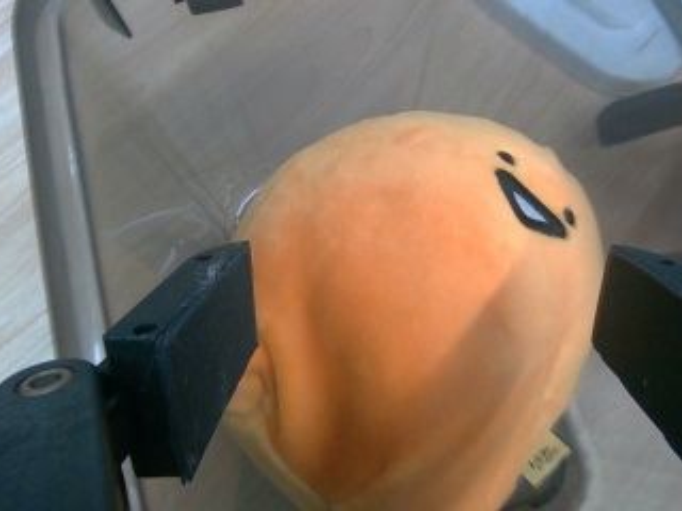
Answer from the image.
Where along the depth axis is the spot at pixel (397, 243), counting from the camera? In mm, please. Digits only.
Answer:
117
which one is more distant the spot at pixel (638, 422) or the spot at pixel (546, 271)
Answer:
spot at pixel (638, 422)
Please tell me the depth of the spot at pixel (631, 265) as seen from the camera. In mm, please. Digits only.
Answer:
83
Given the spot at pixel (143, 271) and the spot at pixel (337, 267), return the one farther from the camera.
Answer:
spot at pixel (143, 271)
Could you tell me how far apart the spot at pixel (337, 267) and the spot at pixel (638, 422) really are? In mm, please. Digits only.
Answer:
182
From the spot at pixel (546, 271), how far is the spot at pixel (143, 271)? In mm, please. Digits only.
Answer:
184
